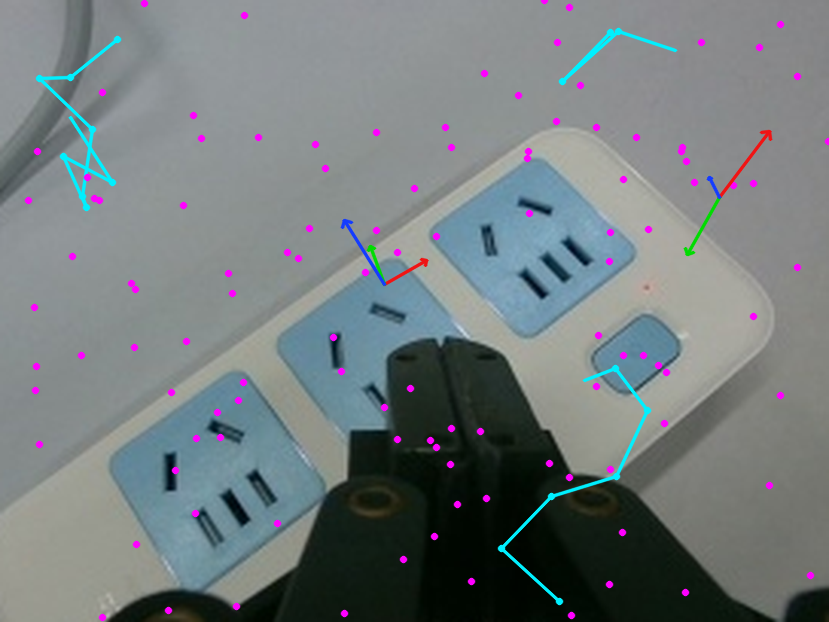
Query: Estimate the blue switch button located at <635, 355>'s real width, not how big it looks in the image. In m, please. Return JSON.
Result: {"value_m": 0.011}
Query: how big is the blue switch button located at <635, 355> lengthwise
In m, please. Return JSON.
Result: {"value_m": 0.019}
